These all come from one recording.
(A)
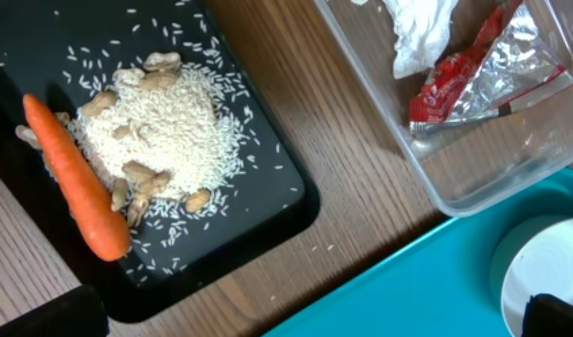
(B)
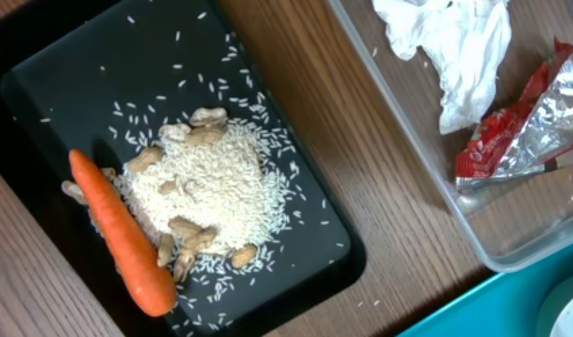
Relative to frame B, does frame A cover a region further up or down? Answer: down
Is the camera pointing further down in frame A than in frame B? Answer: yes
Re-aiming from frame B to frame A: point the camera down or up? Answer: down
